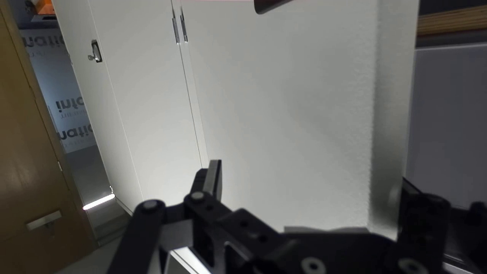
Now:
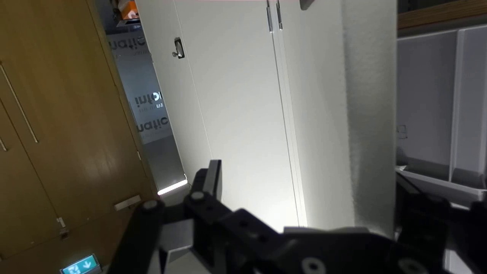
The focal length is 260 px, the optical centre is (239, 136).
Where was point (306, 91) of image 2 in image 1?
[211, 105]
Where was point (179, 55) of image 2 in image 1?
[97, 59]
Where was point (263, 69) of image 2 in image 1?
[174, 81]
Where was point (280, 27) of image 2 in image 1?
[186, 40]
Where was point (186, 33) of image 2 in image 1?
[101, 37]
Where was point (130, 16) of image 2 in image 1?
[45, 11]
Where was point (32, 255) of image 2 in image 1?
out of view
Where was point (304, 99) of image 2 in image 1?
[210, 113]
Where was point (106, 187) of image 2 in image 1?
[16, 204]
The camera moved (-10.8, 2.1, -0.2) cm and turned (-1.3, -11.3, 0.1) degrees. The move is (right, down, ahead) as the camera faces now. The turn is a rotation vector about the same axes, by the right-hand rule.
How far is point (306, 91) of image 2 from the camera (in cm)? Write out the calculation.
Same point in image 1: (211, 105)
Lens distortion: small
Without the rotation = (211, 105) rotated by (1.3, 11.3, -0.1) degrees = (262, 99)
Disparity in x = 262 - 306 = -44 px
Pixels from centre = 262 - 239 = 23 px
Depth = (focal length * move right - pixels from centre * move ahead) / disparity = (260 * (-10.8) - 23 * (-0.2)) / (-44) = (-2808 - (-4.6)) / (-44) = -2803.4 / (-44) = 63.7 cm
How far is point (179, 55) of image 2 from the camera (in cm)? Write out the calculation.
Same point in image 1: (97, 59)
Lens distortion: small
Without the rotation = (97, 59) rotated by (1.3, 11.3, -0.1) degrees = (157, 59)
Disparity in x = 157 - 179 = -22 px
Pixels from centre = 157 - 239 = -82 px
Depth = (focal length * move right - pixels from centre * move ahead) / disparity = (260 * (-10.8) - (-82) * (-0.2)) / (-22) = (-2808 - 16.4) / (-22) = -2824.4 / (-22) = 128.4 cm
